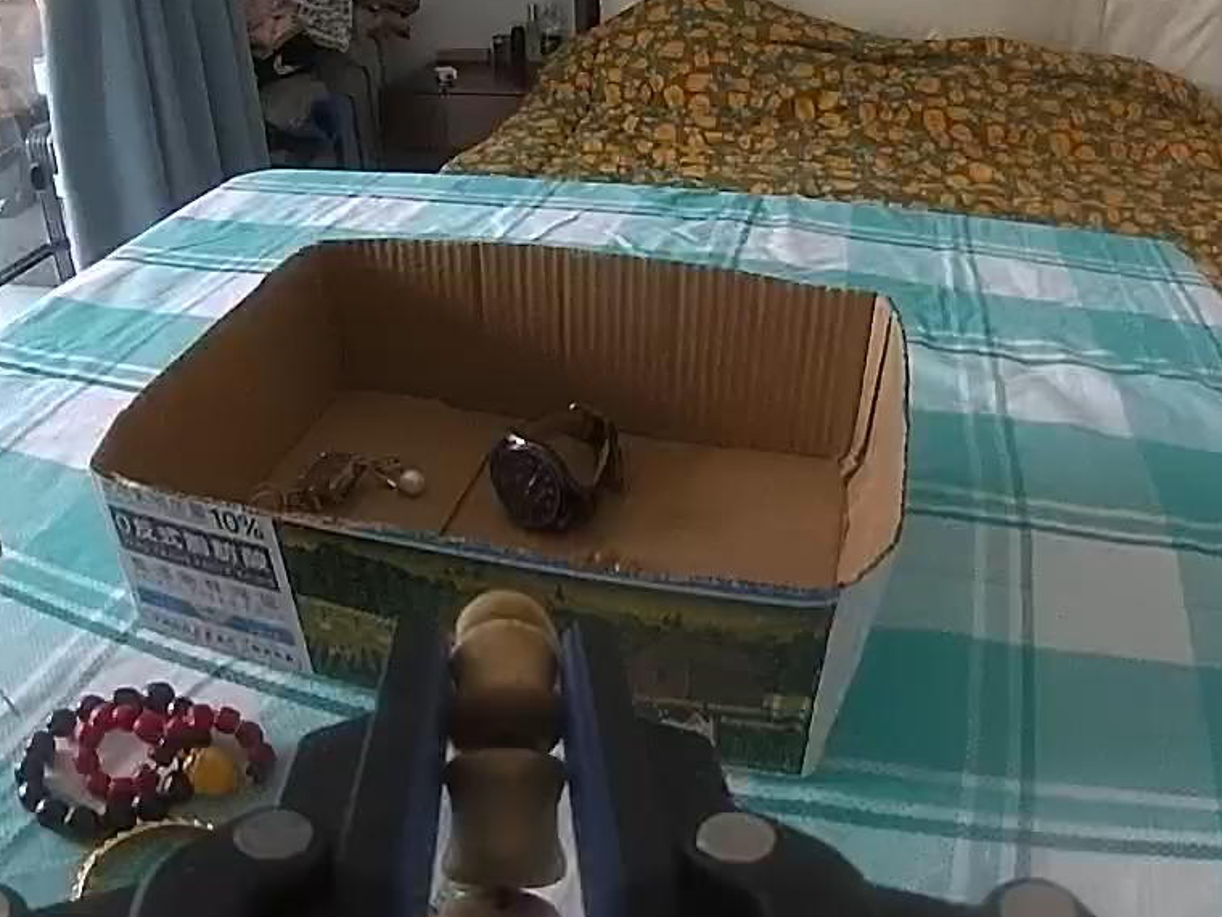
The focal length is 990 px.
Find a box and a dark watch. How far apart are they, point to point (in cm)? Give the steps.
Box: at (725, 636), depth ≈ 28.5 cm
Dark watch: at (537, 485), depth ≈ 42.9 cm
Offset across the image ≈ 6.0 cm
Depth offset = 42.9 - 28.5 = 14.4 cm
Straight-line distance = √(offset across the image² + depth offset²) = √(6.0² + 14.4²) = 15.6 cm
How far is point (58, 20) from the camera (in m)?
1.738
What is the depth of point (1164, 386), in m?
0.503
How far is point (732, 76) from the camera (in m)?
2.058
